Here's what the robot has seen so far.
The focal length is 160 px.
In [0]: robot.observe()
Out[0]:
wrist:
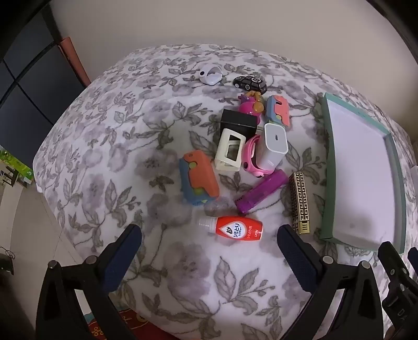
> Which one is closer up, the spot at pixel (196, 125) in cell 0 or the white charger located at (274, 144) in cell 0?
The white charger located at (274, 144) in cell 0
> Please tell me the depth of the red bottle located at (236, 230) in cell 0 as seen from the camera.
16.8 centimetres
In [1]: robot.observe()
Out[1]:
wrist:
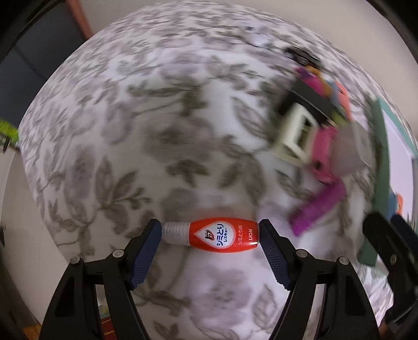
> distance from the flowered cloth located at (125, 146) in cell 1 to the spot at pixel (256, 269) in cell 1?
17.5 centimetres
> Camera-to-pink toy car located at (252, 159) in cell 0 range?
19.4 centimetres
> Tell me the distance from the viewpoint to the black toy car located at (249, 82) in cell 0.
26.6 centimetres
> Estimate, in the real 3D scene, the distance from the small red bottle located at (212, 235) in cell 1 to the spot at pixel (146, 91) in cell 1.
17.7 centimetres
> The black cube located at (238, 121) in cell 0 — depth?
20.4 centimetres
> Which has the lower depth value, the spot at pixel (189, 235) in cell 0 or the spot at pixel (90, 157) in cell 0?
The spot at pixel (189, 235) in cell 0
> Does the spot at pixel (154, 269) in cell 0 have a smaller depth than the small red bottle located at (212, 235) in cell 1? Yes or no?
No
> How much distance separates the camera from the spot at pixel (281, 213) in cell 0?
18.7 centimetres
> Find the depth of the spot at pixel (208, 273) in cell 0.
16.7 centimetres
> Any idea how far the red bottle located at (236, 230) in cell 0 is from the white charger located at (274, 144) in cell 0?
10.3 centimetres
